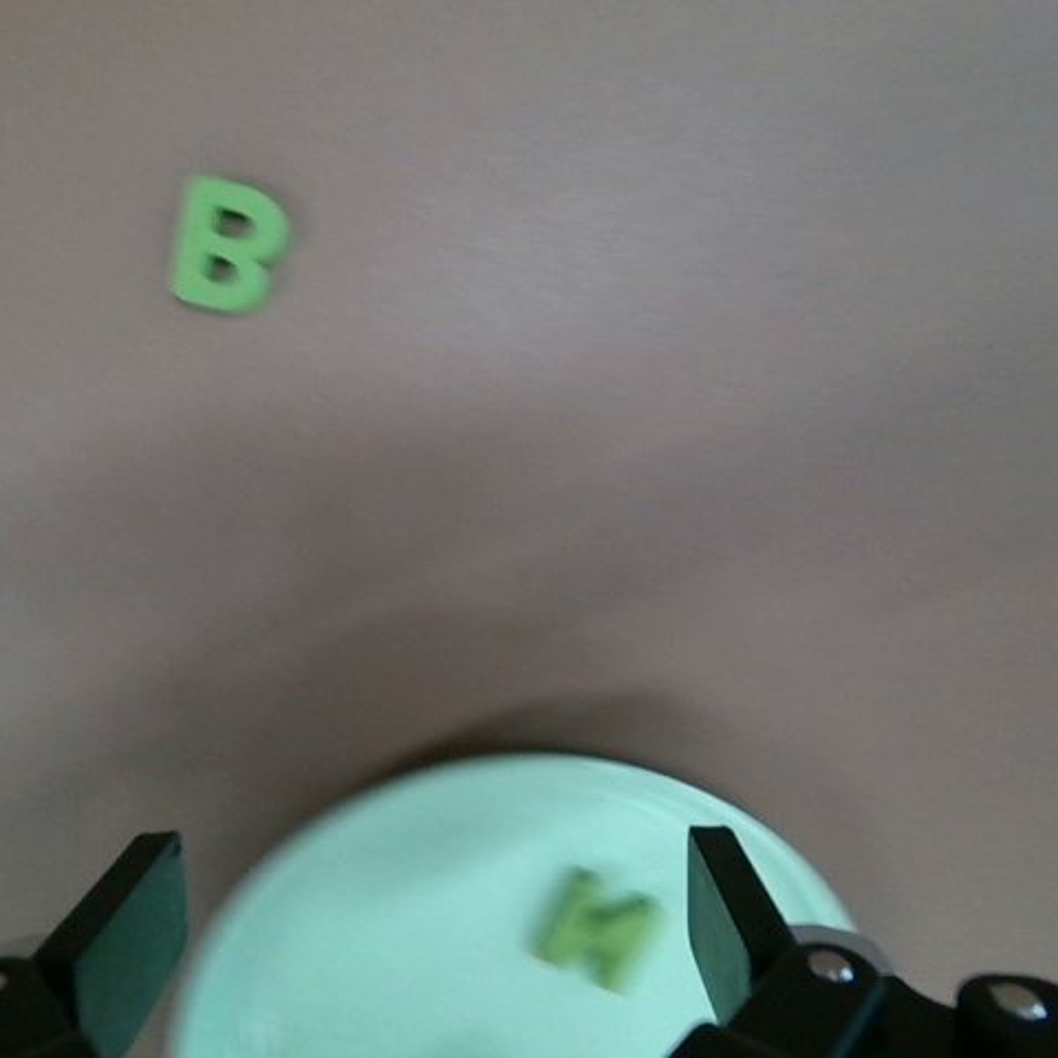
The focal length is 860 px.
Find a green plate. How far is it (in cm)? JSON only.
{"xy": [386, 937], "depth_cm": 25.3}
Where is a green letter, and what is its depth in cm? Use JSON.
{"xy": [219, 265], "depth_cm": 22.1}
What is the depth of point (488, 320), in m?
0.227
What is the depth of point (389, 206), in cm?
22.0
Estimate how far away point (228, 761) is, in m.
0.246
